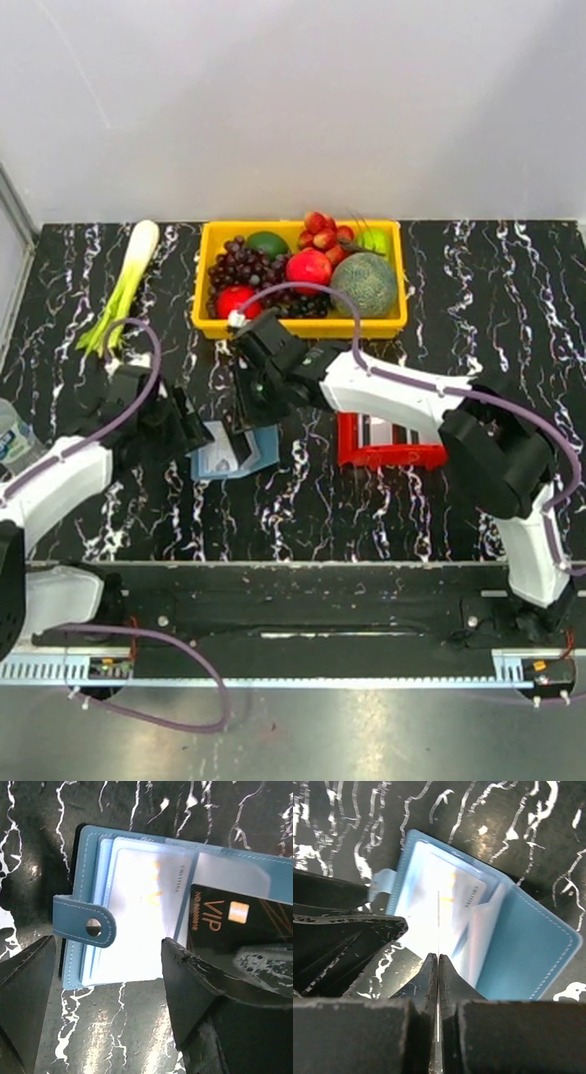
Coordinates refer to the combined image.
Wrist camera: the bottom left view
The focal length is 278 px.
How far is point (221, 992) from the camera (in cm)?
7.4
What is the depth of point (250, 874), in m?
0.193
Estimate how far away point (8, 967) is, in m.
0.096
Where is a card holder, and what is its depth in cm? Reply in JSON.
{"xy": [137, 911], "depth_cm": 17.7}
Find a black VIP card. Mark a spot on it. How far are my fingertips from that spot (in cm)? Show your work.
Where the fingertips would meet: pixel (106, 942), depth ≈ 14.9 cm
Black VIP card: pixel (243, 921), depth ≈ 13.9 cm
Forward = object depth - fingertip depth = 13.9 - 14.9 = -1.0 cm
Right of the fingertips ≈ 6.9 cm
Down from the fingertips ≈ -1.2 cm
Straight-line distance = √(forward² + right² + down²) = √((-1.0)² + 6.9² + (-1.2)²) = 7.1 cm
